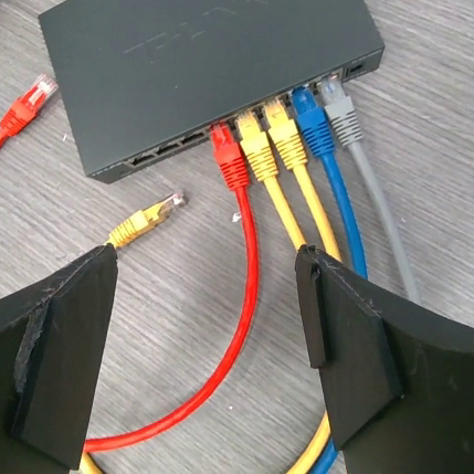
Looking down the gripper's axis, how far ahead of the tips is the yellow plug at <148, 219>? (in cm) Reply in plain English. 5.7 cm ahead.
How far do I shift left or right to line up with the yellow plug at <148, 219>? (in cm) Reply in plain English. Approximately 3.2 cm to the left.
